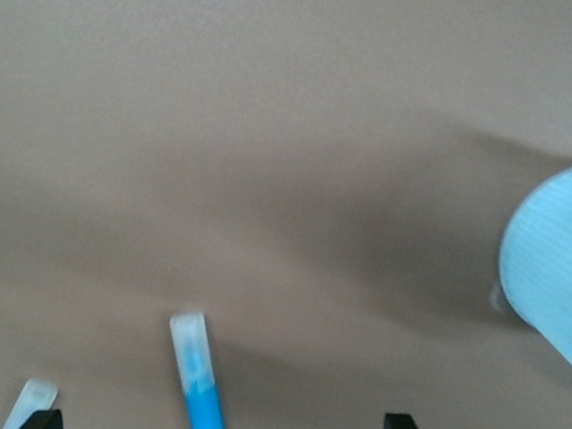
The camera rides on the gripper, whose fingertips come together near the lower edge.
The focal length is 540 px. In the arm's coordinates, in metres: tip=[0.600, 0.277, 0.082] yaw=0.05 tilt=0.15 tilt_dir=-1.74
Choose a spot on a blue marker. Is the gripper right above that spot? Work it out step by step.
Blue marker: pixel (188, 325)
Where the gripper would land: (245, 317)
Error right in the image ~ -0.024 m
Error up in the image ~ -0.003 m
Image right, in the arm's axes = (cos(yaw), sin(yaw)) = (cos(0.05), sin(0.05)) = (0.999, 0.050)
Image up, in the arm's axes = (-sin(yaw), cos(yaw)) = (-0.050, 0.999)
Move = error right * image right + error up * image up = -0.024 * (0.999, 0.050) + (-0.003) * (-0.050, 0.999) = (-0.024, -0.004) m
Goal = tip + move = (0.600, 0.277) + (-0.024, -0.004) = (0.576, 0.273) m
Distance to move = sqrt((-0.024)**2 + (-0.004)**2) = 0.024 m
Lined up (within 0.02 m)? 0.024 >= 0.02, so no
